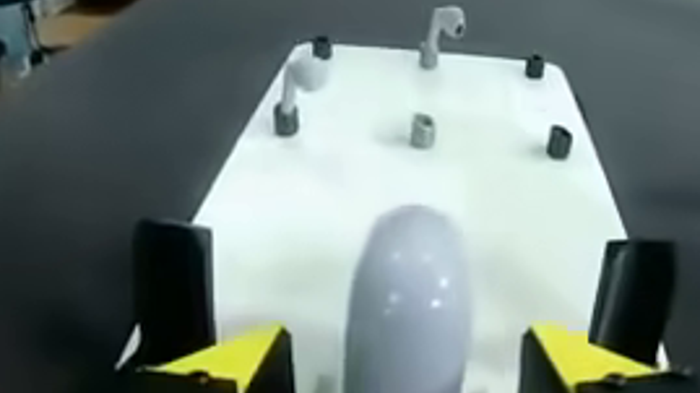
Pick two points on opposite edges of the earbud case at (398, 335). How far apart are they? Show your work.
True size ≈ 2.3 cm
Edge pixels: (344, 335), (472, 335)
Size in pixels = 472 - 344 = 128 px
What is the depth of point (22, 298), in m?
0.15
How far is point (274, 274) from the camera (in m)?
0.17
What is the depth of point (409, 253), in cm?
9.5
